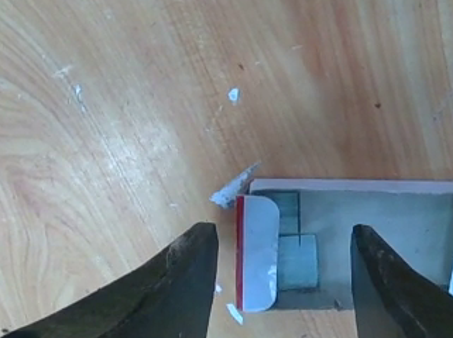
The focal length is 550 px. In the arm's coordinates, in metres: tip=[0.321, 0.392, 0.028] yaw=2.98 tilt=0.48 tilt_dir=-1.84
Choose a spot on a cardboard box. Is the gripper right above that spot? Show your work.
Cardboard box: pixel (297, 223)
Spot straight below the gripper: (282, 229)
Error right in the image ≈ 0.005 m
Error up in the image ≈ 0.002 m
Image right, in the arm's axes = (cos(yaw), sin(yaw)) = (cos(2.98), sin(2.98)) = (-0.987, 0.161)
Image up, in the arm's axes = (-sin(yaw), cos(yaw)) = (-0.161, -0.987)
Move = error right · image right + error up · image up = 0.005 · (-0.987, 0.161) + 0.002 · (-0.161, -0.987) = (-0.005, -0.001) m
New position = tip + move = (0.321, 0.392) + (-0.005, -0.001) = (0.316, 0.391) m
Distance to move = √((-0.005)² + (-0.001)²) = 0.005 m
Lined up (within 0.02 m)? 0.005 < 0.02, so yes
